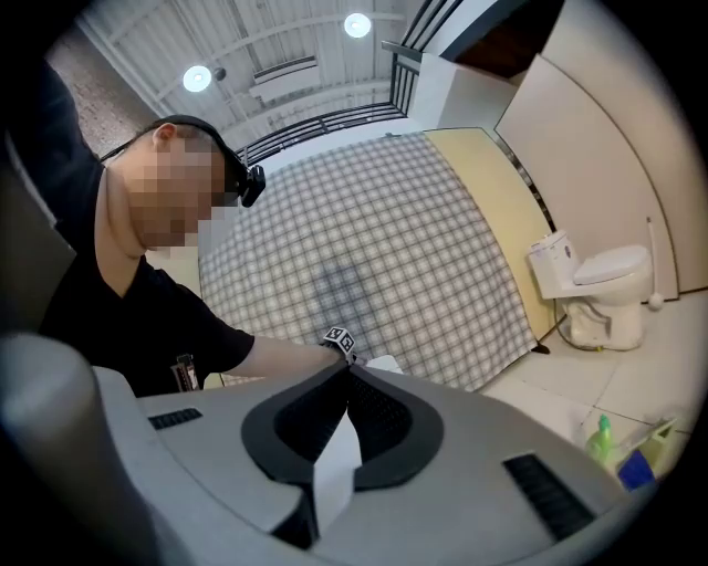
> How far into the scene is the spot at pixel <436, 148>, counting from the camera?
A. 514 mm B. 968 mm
B.
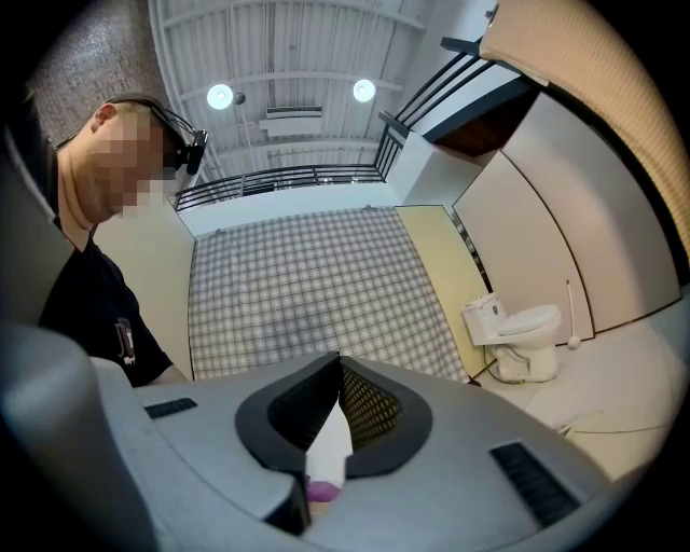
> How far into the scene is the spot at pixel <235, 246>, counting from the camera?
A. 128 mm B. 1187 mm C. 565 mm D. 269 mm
B.
